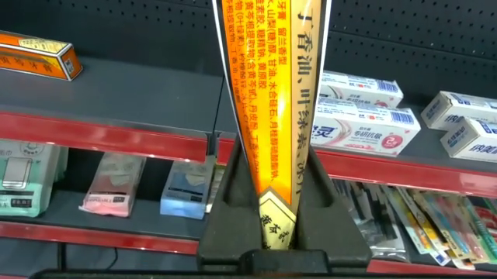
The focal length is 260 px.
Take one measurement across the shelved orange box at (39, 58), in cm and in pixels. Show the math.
True size ≈ 5.6 cm
Edge pixels: (36, 74), (43, 39)
Size in the image = √((43 − 36)² + (74 − 39)²) = 36 px
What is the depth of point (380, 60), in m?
0.589
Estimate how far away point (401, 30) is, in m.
0.547
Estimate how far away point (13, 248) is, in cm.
95.7
